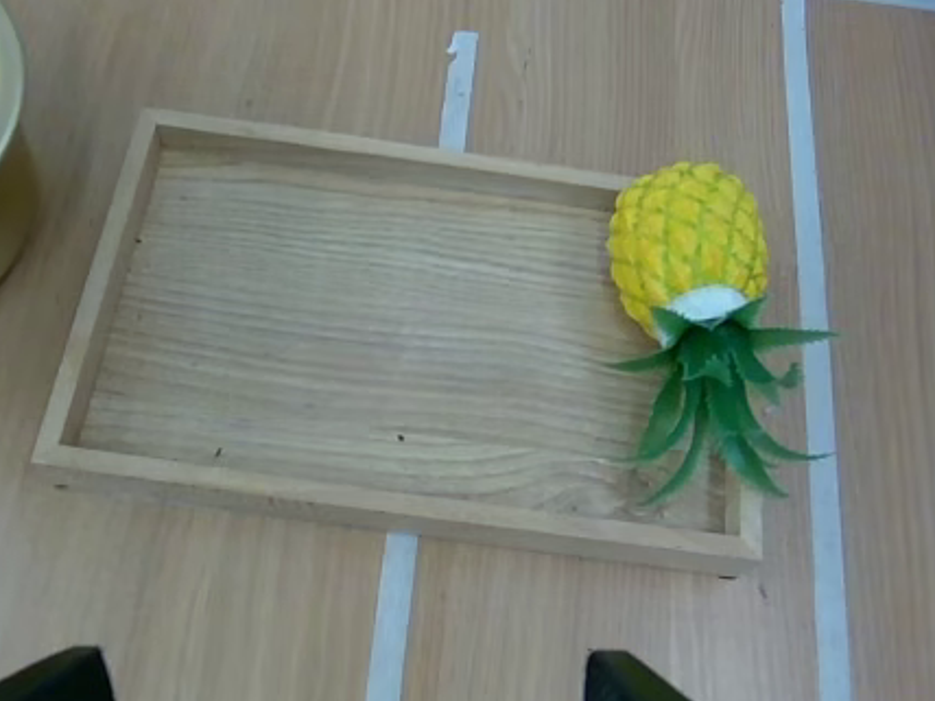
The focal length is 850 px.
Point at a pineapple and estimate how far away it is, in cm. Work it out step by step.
Position in the image: (691, 250)
Endpoints: (710, 165), (732, 467)
Span in pixels = √((732 - 710)² + (467 - 165)²) = 303 px
Physical span ≈ 11.2 cm
Depth = focal length × physical span / span in pixels = 850 × 11.2 / 303 = 31.4 cm
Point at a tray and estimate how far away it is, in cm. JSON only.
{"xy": [309, 341], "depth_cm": 33.5}
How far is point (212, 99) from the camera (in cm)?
38.3
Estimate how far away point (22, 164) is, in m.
0.330
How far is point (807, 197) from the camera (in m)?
0.387
